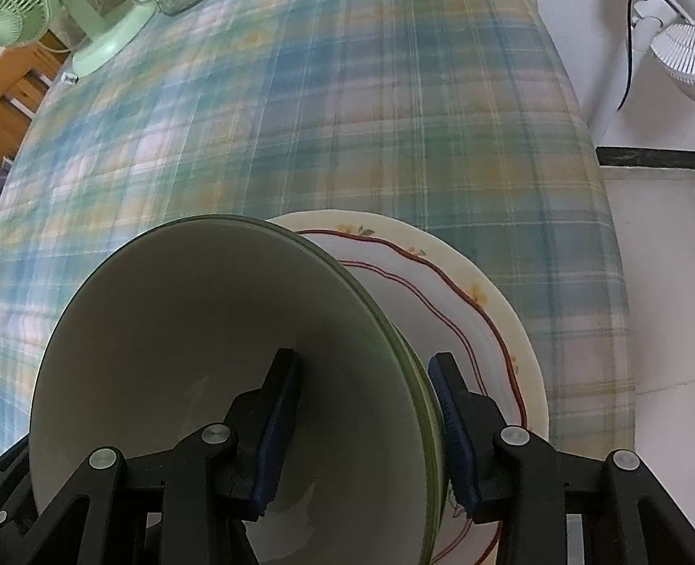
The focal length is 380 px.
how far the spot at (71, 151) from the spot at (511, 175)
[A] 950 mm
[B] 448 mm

[B]

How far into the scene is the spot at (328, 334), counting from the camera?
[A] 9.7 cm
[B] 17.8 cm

[A]

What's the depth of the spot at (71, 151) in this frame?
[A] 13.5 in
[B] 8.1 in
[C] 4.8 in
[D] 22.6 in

[A]

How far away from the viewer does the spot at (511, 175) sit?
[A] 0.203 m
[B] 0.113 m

[A]

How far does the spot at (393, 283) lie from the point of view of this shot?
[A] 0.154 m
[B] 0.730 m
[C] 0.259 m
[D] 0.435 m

[A]

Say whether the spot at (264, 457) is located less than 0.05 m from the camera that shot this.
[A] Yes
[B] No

[B]

